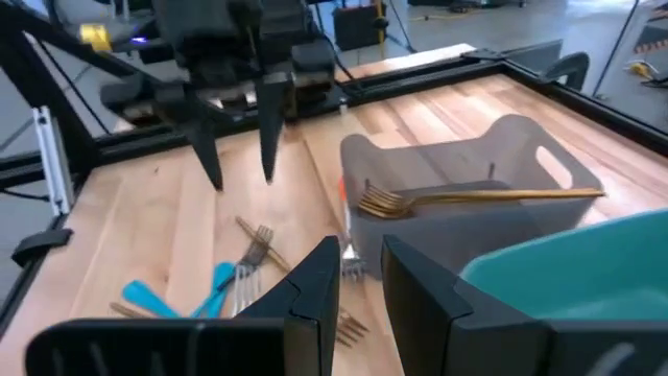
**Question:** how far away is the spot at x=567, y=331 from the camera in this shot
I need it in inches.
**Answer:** 1.4 inches

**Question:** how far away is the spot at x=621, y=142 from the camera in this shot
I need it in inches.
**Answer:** 16.6 inches

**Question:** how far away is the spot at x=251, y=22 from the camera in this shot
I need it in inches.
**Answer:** 9.5 inches

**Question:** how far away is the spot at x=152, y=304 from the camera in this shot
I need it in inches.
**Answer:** 12.4 inches

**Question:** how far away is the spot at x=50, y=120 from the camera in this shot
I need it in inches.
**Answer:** 18.2 inches

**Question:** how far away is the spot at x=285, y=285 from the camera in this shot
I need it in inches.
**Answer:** 2.8 inches

